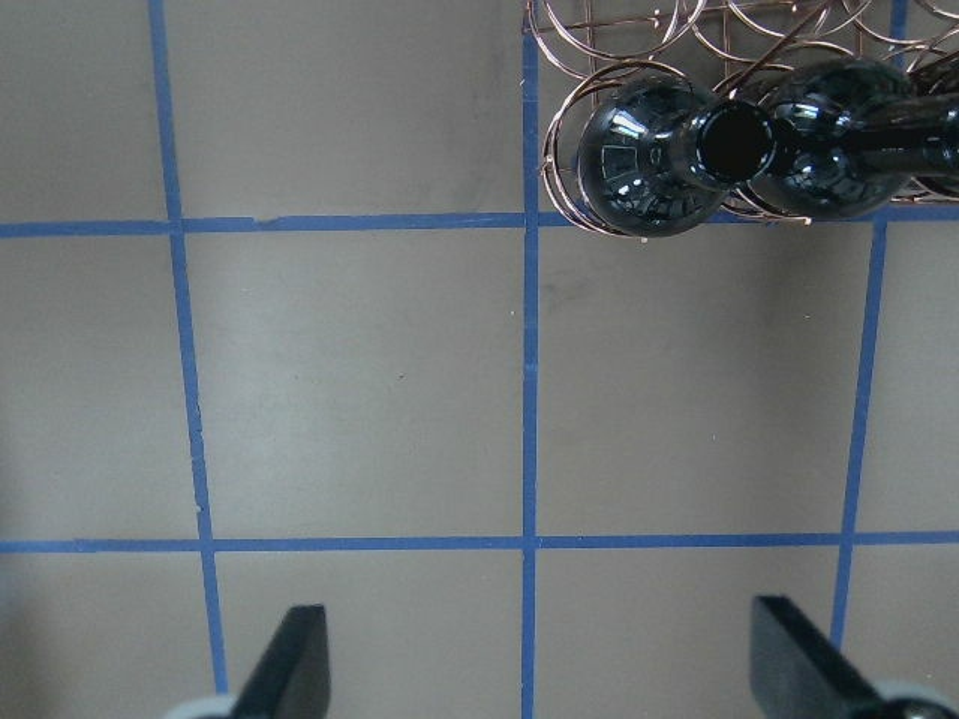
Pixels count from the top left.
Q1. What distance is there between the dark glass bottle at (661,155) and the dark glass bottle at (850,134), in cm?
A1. 7.9 cm

